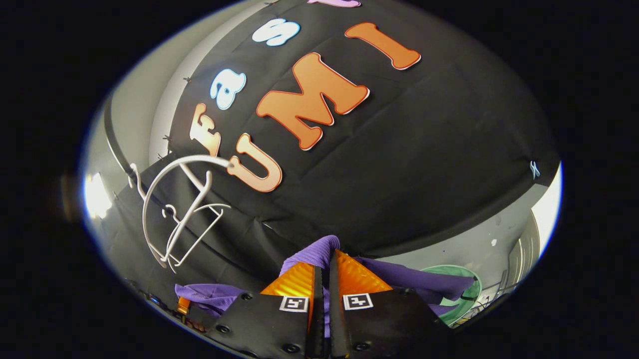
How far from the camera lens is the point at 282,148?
65.2cm

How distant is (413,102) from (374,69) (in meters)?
0.200

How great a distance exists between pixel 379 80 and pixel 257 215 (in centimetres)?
108.0

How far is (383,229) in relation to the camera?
0.915 metres

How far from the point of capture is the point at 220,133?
0.684m

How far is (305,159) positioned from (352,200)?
32.2 centimetres

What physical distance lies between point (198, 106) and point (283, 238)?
1.127 m

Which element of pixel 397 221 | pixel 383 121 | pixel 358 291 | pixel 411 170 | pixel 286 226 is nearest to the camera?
pixel 358 291

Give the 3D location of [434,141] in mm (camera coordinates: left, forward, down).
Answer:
(-462, 510, -192)

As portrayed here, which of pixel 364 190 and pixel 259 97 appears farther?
pixel 364 190

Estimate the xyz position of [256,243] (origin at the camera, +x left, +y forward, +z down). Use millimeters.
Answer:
(412, 911, 443)

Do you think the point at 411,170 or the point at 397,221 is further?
the point at 397,221

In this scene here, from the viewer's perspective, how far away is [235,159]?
28.79 inches

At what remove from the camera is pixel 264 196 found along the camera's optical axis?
0.879 metres

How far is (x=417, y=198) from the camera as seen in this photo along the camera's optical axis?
27.74 inches

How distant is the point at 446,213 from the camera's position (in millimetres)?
731

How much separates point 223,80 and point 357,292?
0.969 metres

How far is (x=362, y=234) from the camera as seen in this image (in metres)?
0.981

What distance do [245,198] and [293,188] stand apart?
1.208 feet

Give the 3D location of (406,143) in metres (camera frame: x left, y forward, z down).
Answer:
(-0.342, 0.552, -0.178)

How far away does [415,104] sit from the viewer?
452mm

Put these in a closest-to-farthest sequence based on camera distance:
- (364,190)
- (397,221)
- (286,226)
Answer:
(364,190)
(397,221)
(286,226)

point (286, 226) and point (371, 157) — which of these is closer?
point (371, 157)
